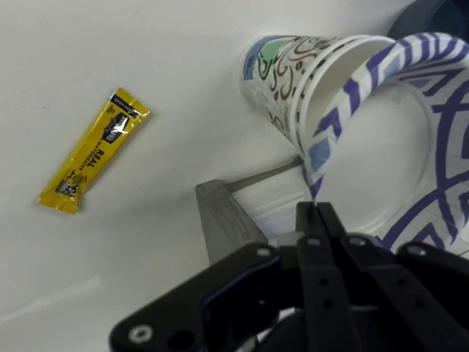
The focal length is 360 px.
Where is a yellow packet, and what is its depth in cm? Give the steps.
Position in the image: (124, 113)
Endpoints: (53, 208), (134, 98)
Size in pixels = sqrt((134 - 53)^2 + (208 - 98)^2) = 137 px
Real size: about 10.9 cm
Depth = focal length * real size / size in pixels = 360 * 10.9 / 137 = 28.6 cm
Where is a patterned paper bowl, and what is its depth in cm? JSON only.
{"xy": [430, 70], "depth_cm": 19.0}
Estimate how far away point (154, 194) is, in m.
0.326
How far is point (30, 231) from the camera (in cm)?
29.1
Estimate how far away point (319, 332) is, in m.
0.077
